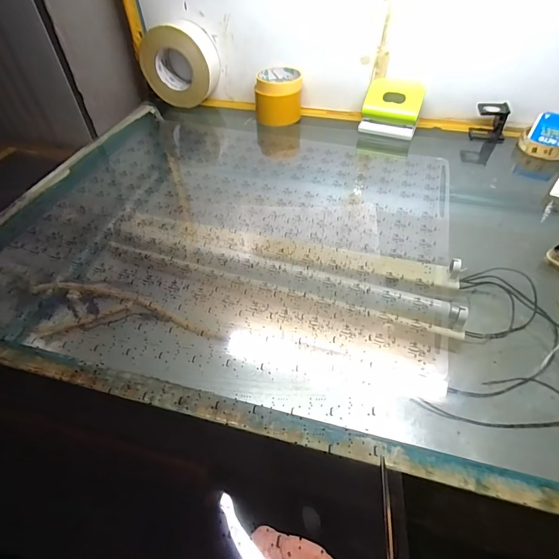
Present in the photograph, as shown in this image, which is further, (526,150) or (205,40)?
(205,40)

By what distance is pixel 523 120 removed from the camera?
2.119 ft

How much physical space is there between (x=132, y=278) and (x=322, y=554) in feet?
1.07

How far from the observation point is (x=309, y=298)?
383 millimetres

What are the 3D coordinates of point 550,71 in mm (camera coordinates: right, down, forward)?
(457, -351, 590)

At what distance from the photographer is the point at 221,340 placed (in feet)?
1.16

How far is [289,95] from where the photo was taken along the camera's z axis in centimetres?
65.9

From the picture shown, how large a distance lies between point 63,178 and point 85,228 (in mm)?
163

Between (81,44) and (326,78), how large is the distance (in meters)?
0.58

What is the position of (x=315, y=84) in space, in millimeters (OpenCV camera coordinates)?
(72, -388, 699)

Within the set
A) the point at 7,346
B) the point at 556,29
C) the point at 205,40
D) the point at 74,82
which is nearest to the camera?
the point at 7,346

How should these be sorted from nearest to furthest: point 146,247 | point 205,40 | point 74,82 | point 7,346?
point 7,346 → point 146,247 → point 205,40 → point 74,82

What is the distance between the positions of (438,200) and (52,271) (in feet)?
1.72

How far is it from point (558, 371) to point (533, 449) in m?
0.15

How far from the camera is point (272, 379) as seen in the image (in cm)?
32.1

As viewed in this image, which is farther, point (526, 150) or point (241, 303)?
point (526, 150)

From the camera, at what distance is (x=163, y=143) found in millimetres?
640

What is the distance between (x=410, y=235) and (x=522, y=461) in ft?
1.02

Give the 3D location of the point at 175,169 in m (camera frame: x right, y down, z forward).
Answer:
(-0.170, -0.180, 0.573)

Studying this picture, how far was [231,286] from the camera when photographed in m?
0.40

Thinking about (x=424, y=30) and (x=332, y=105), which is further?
(x=332, y=105)

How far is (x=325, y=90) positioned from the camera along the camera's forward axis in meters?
0.70

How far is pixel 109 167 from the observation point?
0.58 metres
